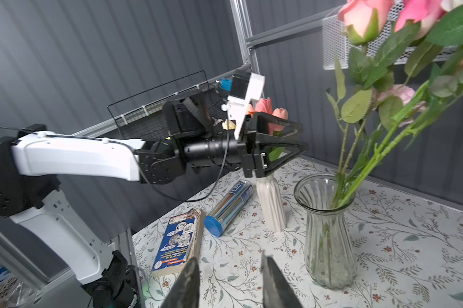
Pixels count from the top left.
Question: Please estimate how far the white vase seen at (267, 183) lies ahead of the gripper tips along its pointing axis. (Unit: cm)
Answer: 35.2 centimeters.

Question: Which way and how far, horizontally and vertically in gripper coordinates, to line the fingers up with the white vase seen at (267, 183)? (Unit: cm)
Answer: Right by 8.4 centimeters and down by 19.0 centimeters.

